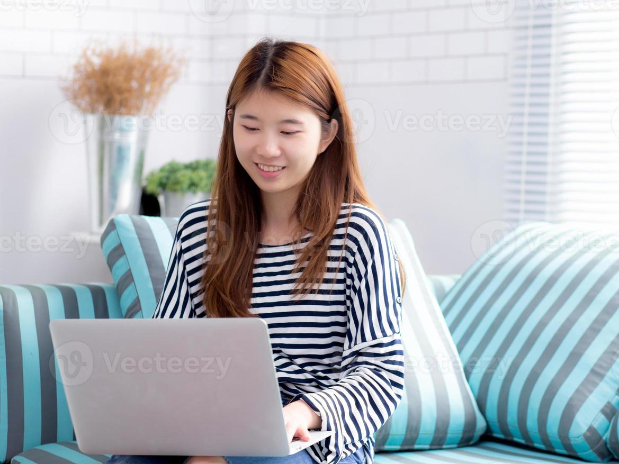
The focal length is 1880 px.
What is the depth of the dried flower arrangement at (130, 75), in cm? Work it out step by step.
Edge pixels: (63, 81), (177, 80)
Physical span ≈ 28.7 cm
Apparent span = sqrt((177 - 63)^2 + (81 - 80)^2) = 114 px
Depth = focal length * physical span / apparent span = 1880 * 28.7 / 114 = 473.3 cm
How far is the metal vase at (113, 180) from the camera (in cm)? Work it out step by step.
Edge pixels: (99, 115), (99, 232)
Physical span ≈ 29.5 cm
Apparent span = 232 - 115 = 117 px
Depth = focal length * physical span / apparent span = 1880 * 29.5 / 117 = 474.0 cm
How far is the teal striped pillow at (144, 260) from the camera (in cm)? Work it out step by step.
Edge pixels: (148, 216), (125, 318)
Physical span ≈ 20.4 cm
Apparent span = sqrt((148 - 125)^2 + (318 - 216)^2) = 105 px
Depth = focal length * physical span / apparent span = 1880 * 20.4 / 105 = 365.3 cm
